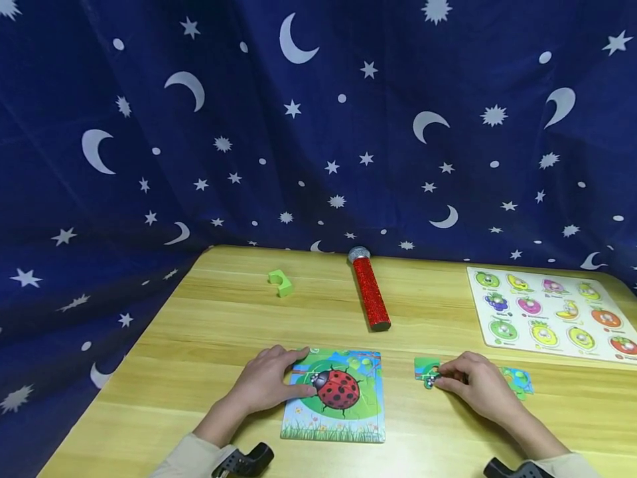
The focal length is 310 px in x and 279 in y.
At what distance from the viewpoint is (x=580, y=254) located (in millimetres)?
633

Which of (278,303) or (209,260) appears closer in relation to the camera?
(278,303)

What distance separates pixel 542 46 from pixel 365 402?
0.606 m

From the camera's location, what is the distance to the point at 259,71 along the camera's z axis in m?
0.477

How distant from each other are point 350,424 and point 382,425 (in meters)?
0.047

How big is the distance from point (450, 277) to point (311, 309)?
32.7 cm

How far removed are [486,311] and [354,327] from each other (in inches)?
10.70

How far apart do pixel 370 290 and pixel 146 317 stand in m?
0.426

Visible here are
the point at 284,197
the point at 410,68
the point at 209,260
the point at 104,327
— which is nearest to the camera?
the point at 410,68

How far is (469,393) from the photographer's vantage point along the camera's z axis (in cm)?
42.5

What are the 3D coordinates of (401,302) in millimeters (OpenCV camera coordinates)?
(173, 148, 622)

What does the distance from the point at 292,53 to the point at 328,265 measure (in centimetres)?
47.0

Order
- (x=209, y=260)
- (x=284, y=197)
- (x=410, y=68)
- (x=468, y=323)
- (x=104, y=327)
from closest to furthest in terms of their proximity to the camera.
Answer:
(x=410, y=68) < (x=104, y=327) < (x=468, y=323) < (x=284, y=197) < (x=209, y=260)

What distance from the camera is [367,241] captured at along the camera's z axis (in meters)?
0.695

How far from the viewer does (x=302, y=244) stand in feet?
2.482

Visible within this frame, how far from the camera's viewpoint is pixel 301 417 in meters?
0.455

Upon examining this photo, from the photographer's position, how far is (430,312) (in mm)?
600

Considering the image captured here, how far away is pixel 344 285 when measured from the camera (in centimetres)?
67.2

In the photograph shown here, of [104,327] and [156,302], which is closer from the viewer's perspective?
[104,327]

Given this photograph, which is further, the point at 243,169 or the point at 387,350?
the point at 243,169

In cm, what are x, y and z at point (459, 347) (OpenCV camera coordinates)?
(25.6, 21.9, 53.5)

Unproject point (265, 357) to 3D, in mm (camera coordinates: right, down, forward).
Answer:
(-82, 205, 485)

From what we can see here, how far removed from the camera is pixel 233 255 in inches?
30.45
